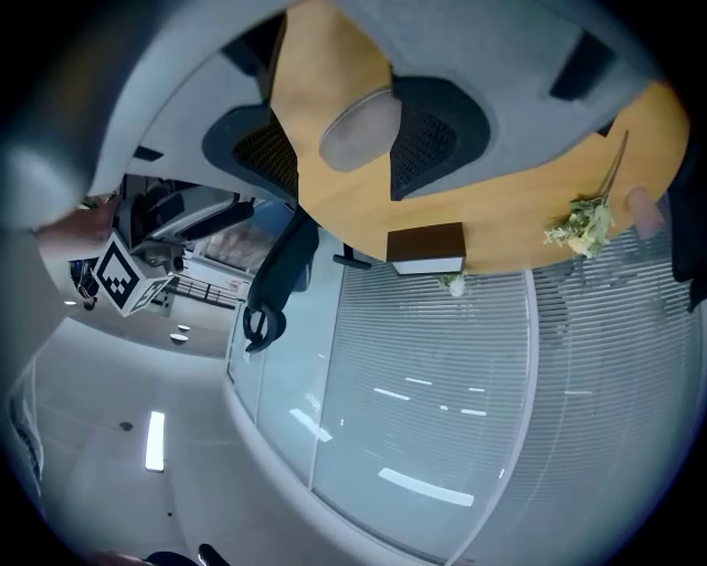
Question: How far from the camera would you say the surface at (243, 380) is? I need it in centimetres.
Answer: 200.4cm

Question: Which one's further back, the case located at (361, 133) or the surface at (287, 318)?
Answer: The surface at (287, 318)

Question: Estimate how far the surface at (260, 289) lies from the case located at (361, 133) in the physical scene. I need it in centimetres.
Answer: 37.9cm

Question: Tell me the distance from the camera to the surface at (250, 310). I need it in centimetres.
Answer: 54.2cm

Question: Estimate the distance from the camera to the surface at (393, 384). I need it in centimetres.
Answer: 75.2cm

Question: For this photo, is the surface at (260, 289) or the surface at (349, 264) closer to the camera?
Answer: The surface at (260, 289)

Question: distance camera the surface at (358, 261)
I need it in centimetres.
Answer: 98.6cm

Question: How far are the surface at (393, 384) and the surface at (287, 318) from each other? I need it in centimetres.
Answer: 117.4cm

